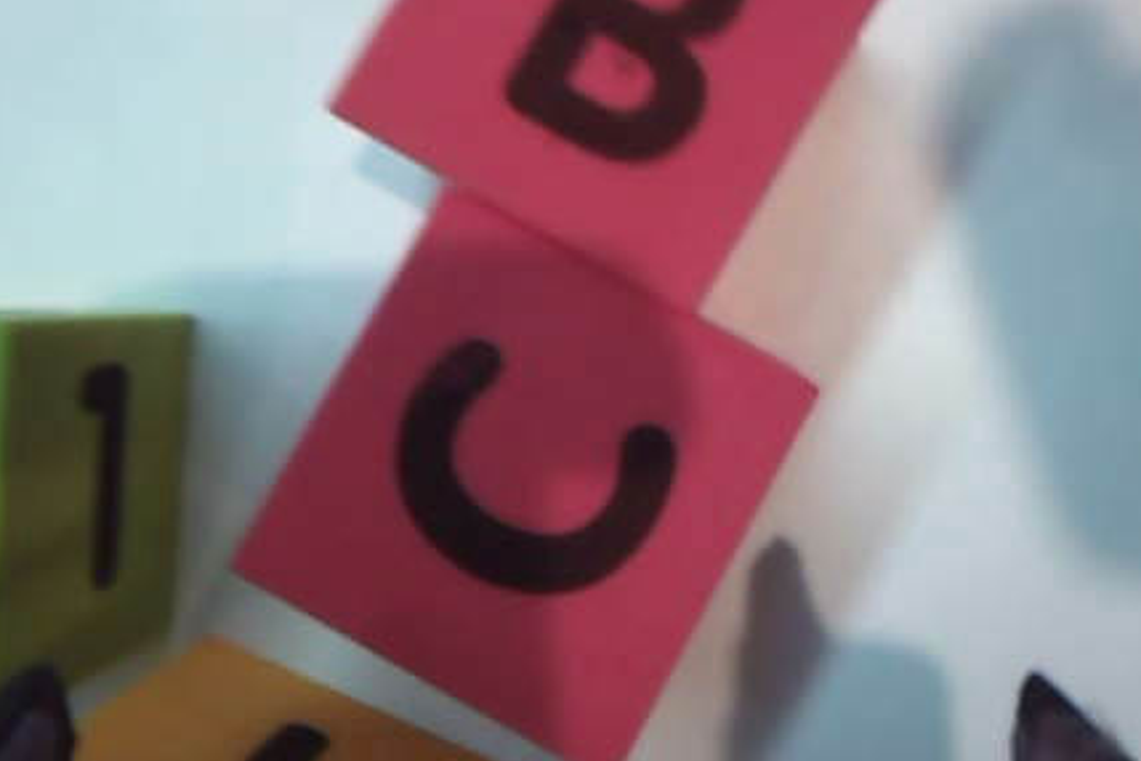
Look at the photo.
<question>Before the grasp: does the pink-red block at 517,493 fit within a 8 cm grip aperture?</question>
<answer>yes</answer>
